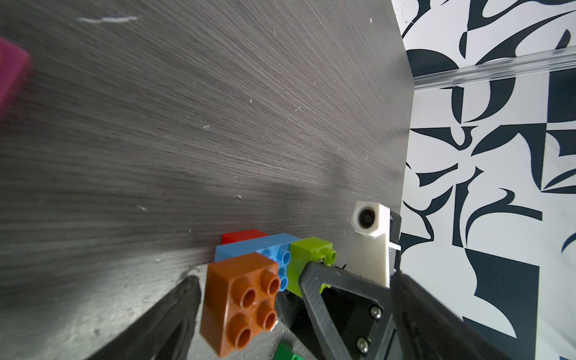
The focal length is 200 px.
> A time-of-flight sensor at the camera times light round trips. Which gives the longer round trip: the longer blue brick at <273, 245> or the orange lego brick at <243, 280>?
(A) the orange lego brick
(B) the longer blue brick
(B)
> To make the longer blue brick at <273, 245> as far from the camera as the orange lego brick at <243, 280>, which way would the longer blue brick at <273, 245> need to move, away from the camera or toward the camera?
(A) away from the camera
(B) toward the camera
(B)
